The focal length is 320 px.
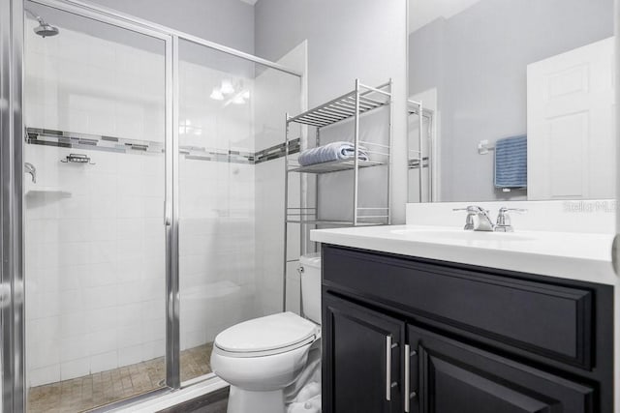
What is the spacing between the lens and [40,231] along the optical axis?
152 centimetres

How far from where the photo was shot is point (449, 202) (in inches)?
48.8

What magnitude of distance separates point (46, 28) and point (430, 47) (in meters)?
1.79

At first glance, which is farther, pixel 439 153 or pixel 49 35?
pixel 49 35

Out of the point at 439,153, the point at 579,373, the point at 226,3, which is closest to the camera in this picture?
the point at 579,373

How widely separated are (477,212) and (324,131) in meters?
1.11

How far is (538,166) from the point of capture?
101 cm

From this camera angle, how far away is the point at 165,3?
2.16 meters

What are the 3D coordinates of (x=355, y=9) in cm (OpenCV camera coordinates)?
(23, -101, 164)

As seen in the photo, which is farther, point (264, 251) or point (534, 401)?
point (264, 251)

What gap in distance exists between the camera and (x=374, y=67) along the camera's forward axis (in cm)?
155

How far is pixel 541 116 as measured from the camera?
39.5 inches

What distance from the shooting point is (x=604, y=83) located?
0.88 meters

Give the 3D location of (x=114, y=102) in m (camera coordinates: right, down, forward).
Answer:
(-1.09, -0.59, 1.80)

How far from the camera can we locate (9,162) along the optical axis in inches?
50.7

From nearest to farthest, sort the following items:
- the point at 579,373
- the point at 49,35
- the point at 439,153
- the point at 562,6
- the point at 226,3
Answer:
the point at 579,373, the point at 562,6, the point at 439,153, the point at 49,35, the point at 226,3

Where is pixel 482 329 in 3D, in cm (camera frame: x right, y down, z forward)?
(33, 24, 62)

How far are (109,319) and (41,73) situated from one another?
1324 millimetres

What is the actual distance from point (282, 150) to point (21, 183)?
131 cm

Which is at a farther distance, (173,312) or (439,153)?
(173,312)

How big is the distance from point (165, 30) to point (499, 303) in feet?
6.08

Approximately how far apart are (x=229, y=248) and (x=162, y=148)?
0.71 meters

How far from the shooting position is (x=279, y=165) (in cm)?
211
